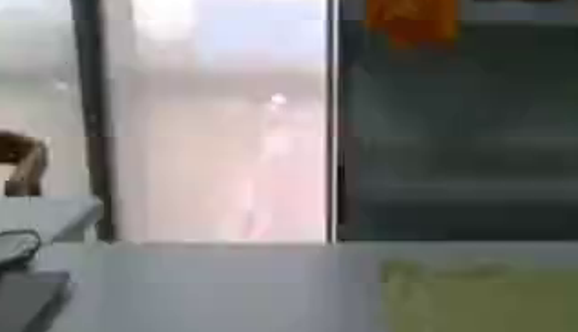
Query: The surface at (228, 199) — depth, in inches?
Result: 74.4 in
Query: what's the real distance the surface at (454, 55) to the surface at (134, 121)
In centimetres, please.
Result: 95.7 cm
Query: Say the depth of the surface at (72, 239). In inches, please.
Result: 30.9 in
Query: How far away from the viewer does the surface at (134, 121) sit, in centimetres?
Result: 187.5 cm
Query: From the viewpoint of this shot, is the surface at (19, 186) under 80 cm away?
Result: no
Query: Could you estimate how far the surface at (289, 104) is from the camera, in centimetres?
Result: 180.8 cm
